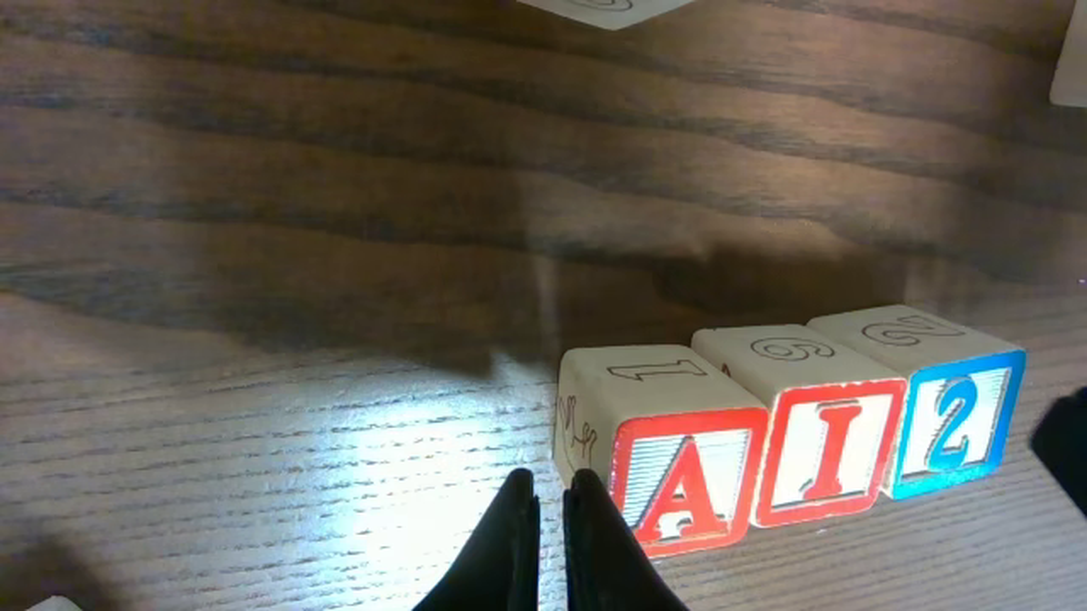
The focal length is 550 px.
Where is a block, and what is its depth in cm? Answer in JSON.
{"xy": [963, 367], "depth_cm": 10.6}
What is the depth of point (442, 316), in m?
0.104
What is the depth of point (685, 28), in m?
0.100
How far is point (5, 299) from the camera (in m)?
0.084
